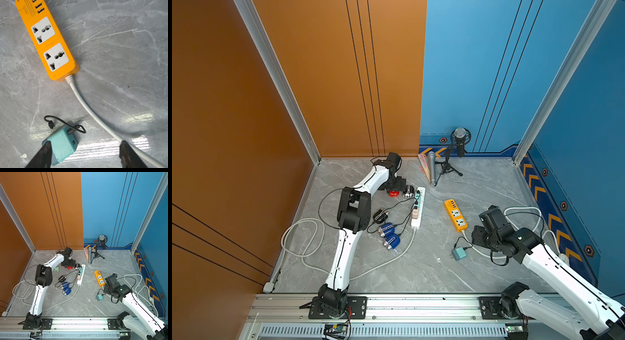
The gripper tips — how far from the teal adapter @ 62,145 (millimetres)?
Approx. 105 mm
